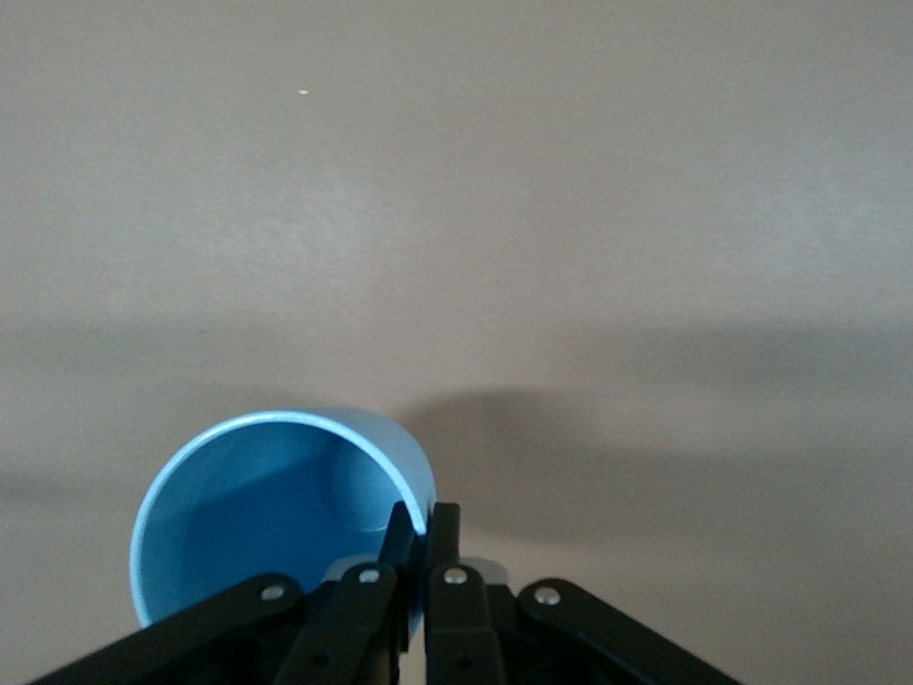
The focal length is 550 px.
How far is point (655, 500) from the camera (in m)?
0.275
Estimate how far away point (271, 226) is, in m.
0.280
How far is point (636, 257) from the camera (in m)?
0.263
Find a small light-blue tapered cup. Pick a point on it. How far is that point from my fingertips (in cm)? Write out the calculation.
Where the fingertips would meet: at (426, 557), depth ≈ 16.4 cm
Small light-blue tapered cup: at (290, 493), depth ≈ 20.7 cm
Ahead = object depth - fingertip depth = 20.7 - 16.4 = 4.3 cm
Right of the fingertips ≈ -5.4 cm
Down from the fingertips ≈ -0.8 cm
Straight-line distance = sqrt(ahead^2 + right^2 + down^2) = sqrt(4.3^2 + (-5.4)^2 + (-0.8)^2) = 6.9 cm
